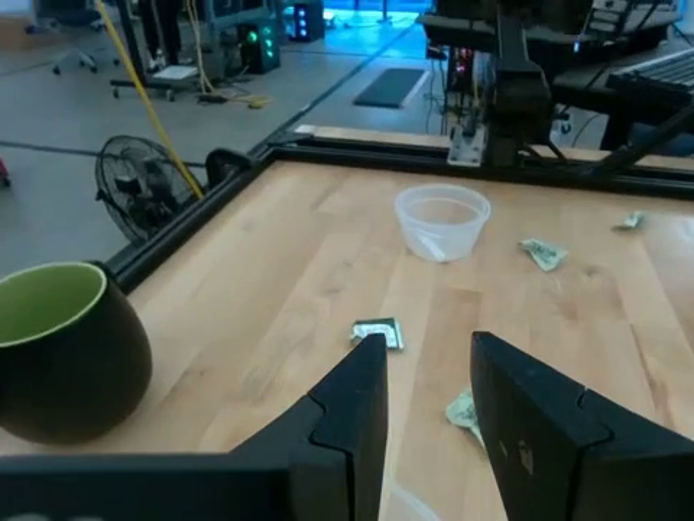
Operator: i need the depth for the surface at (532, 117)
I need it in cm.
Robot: 64.5 cm.
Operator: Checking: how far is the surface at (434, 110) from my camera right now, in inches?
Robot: 150.8 in.
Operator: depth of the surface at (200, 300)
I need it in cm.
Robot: 48.2 cm.
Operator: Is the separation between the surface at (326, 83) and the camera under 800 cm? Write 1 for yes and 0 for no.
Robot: 1
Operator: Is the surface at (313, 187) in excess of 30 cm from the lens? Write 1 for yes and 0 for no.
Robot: 1
